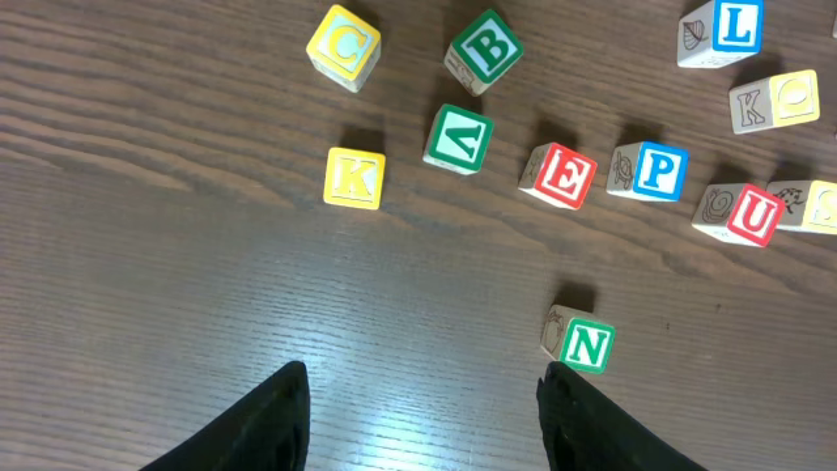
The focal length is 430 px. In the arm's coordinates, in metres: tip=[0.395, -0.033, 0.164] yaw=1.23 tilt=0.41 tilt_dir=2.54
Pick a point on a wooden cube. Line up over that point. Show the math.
Wooden cube: at (556, 181)
Spot straight below the gripper: (389, 273)
Error right in the image ≈ 0.093 m
Error up in the image ≈ 0.056 m
Image right, in the arm's axes = (cos(yaw), sin(yaw)) = (cos(1.23), sin(1.23)) = (0.334, 0.942)
Image up, in the arm's axes = (-sin(yaw), cos(yaw)) = (-0.942, 0.334)
Move = error right * image right + error up * image up = 0.093 * (0.334, 0.942) + 0.056 * (-0.942, 0.334) = (-0.022, 0.106) m
Goal = tip + move = (0.395, -0.033) + (-0.022, 0.106) = (0.373, 0.073) m
Distance to move = sqrt((-0.022)^2 + 0.106^2) = 0.108 m
Lined up to begin with (within 0.02 m)? 0.108 >= 0.02, so no
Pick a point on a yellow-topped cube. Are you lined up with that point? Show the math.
Yellow-topped cube: at (356, 165)
Spot straight below the gripper: (389, 273)
Error right in the image ≈ -0.019 m
Error up in the image ≈ 0.062 m
Image right, in the arm's axes = (cos(yaw), sin(yaw)) = (cos(1.23), sin(1.23)) = (0.334, 0.942)
Image up, in the arm's axes = (-sin(yaw), cos(yaw)) = (-0.942, 0.334)
Move = error right * image right + error up * image up = -0.019 * (0.334, 0.942) + 0.062 * (-0.942, 0.334) = (-0.065, 0.003) m
Goal = tip + move = (0.395, -0.033) + (-0.065, 0.003) = (0.330, -0.030) m
Distance to move = sqrt((-0.065)^2 + 0.003^2) = 0.065 m
Lined up (within 0.02 m)? 0.065 >= 0.02, so no
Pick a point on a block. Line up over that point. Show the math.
Block: at (487, 50)
Spot straight below the gripper: (389, 273)
Error right in the image ≈ 0.051 m
Error up in the image ≈ 0.125 m
Image right, in the arm's axes = (cos(yaw), sin(yaw)) = (cos(1.23), sin(1.23)) = (0.334, 0.942)
Image up, in the arm's axes = (-sin(yaw), cos(yaw)) = (-0.942, 0.334)
Move = error right * image right + error up * image up = 0.051 * (0.334, 0.942) + 0.125 * (-0.942, 0.334) = (-0.101, 0.090) m
Goal = tip + move = (0.395, -0.033) + (-0.101, 0.090) = (0.294, 0.057) m
Distance to move = sqrt((-0.101)^2 + 0.090^2) = 0.135 m
Lined up to begin with (within 0.02 m)? 0.135 >= 0.02, so no
